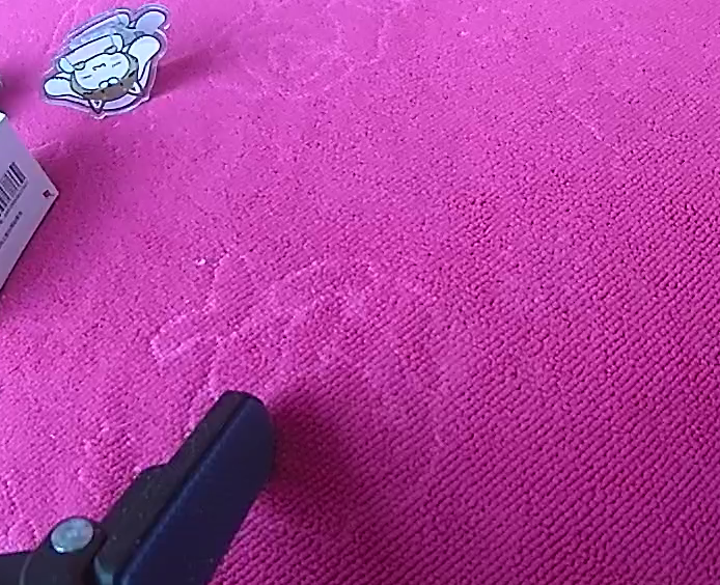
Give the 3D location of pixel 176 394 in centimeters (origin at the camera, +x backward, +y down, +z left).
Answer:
(-13.3, 2.2, 4.0)

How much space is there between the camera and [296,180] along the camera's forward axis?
0.506 feet

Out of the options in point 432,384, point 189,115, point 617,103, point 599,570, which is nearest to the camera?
point 599,570

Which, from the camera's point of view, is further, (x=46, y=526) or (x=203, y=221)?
(x=203, y=221)

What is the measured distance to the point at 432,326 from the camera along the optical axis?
0.128 meters

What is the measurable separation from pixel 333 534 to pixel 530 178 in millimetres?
87

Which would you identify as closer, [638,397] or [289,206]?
[638,397]

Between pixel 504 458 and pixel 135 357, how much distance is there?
83mm

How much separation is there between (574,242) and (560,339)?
2.3 centimetres

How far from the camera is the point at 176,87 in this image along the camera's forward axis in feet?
0.605

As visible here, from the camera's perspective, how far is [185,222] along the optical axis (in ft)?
0.511

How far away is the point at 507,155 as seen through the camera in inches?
5.67

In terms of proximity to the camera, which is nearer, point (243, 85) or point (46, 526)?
point (46, 526)

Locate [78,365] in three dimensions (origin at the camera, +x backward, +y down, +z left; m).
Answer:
(-0.142, 0.019, 0.068)

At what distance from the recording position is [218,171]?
162 millimetres

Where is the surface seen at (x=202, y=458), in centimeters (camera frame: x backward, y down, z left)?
(-9.6, 2.6, 2.5)

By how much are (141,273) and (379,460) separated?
74 mm

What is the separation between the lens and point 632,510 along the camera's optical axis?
3.98 inches

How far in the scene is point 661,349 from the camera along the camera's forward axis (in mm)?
113

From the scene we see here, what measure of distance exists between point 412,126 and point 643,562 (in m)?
0.112

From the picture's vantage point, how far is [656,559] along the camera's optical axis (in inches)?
3.77

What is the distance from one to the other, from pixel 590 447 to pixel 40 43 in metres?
0.240

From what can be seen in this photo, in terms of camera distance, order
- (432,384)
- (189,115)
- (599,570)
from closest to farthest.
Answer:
(599,570), (432,384), (189,115)
